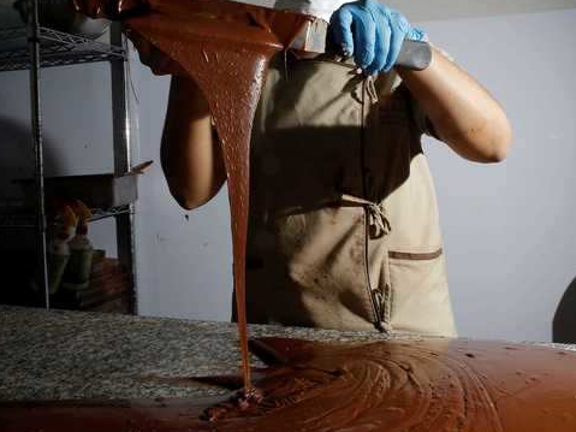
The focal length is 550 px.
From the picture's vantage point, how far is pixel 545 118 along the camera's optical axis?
2.09 metres

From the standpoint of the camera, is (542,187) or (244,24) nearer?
(244,24)

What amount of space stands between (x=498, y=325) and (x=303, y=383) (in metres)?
1.61

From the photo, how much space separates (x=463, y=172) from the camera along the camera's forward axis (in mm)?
2219

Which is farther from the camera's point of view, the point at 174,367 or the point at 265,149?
the point at 265,149

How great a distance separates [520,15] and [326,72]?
1.08 meters

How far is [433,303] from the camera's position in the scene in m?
1.34

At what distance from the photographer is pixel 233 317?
1652 mm

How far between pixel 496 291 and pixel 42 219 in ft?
6.13

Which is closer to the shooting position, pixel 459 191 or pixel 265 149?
pixel 265 149

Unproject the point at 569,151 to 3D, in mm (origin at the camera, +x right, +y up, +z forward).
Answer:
(1088, 251, 2071)

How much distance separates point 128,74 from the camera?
267 cm

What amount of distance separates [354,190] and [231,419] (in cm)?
70

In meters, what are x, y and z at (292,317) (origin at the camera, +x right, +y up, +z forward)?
(0.01, -0.25, 1.34)

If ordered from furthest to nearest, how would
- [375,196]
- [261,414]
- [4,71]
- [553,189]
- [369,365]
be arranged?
[4,71]
[553,189]
[375,196]
[369,365]
[261,414]

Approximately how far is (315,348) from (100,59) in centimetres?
216

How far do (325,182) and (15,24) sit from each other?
1.79m

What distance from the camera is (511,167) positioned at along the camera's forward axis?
7.05ft

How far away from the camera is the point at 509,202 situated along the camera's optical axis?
2170mm

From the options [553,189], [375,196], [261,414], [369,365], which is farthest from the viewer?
[553,189]

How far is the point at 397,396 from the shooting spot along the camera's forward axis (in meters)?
0.79

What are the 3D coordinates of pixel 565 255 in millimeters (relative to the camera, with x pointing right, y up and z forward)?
(1093, -156, 2115)

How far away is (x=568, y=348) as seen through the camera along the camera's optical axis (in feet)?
3.37
